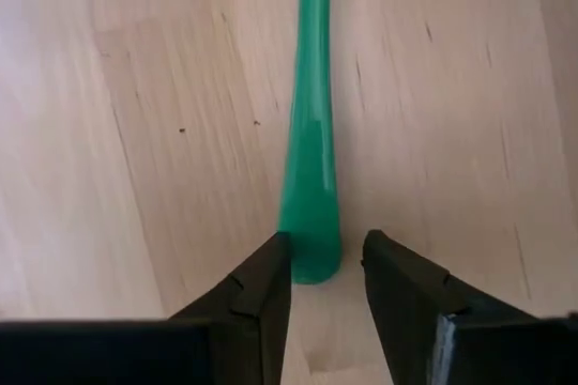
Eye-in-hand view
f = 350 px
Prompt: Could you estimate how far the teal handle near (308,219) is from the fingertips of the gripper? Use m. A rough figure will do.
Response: 0.01

